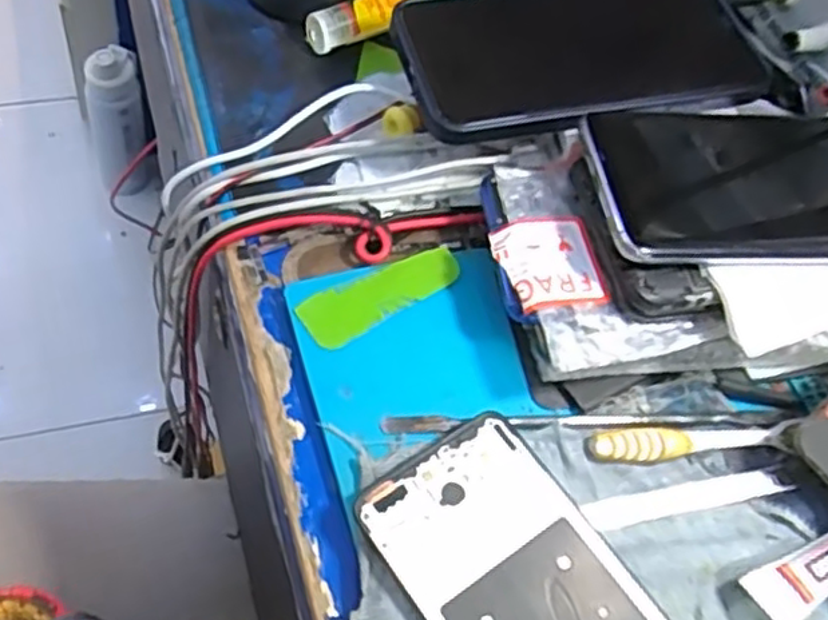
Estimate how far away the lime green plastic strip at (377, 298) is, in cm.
33.5
